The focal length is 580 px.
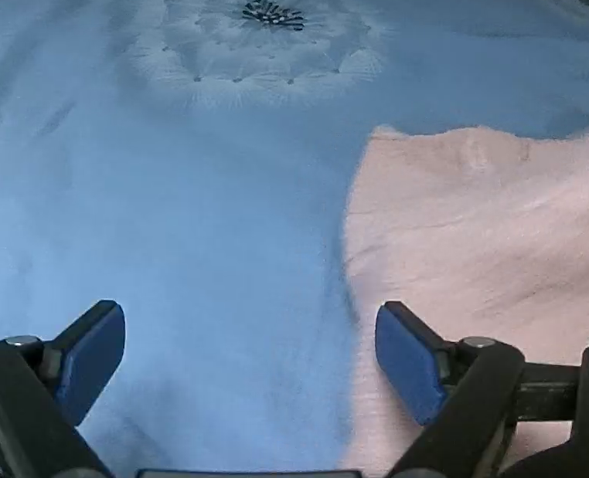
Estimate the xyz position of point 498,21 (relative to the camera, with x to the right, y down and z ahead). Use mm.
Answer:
(169, -173, 427)

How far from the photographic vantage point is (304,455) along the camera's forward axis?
0.620 feet

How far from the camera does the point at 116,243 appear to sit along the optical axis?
24.2 centimetres

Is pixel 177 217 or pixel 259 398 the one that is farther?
pixel 177 217

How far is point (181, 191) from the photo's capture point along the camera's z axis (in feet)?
0.871

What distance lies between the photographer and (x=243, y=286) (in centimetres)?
23.5

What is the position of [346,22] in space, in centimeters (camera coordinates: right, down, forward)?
(3.8, -15.1, 38.5)

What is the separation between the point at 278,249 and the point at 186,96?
119mm

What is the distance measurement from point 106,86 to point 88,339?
0.776 ft

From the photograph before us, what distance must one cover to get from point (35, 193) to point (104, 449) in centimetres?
13.4

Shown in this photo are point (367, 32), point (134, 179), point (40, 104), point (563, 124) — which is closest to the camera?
point (134, 179)

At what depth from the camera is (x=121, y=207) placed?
255mm

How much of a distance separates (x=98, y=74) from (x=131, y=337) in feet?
0.594

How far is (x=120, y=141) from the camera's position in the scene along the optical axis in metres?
0.283

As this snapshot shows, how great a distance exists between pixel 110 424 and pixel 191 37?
10.14 inches

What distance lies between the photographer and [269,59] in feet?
1.126

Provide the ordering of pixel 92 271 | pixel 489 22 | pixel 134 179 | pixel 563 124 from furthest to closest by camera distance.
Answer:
pixel 489 22 → pixel 563 124 → pixel 134 179 → pixel 92 271

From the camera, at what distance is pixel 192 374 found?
0.206 meters

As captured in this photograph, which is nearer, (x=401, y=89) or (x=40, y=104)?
(x=40, y=104)

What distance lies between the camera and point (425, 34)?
386mm

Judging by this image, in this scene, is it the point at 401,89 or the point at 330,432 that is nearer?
the point at 330,432

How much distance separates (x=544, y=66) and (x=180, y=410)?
0.337m

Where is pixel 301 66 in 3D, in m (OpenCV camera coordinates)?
(0.005, -0.104, 0.341)
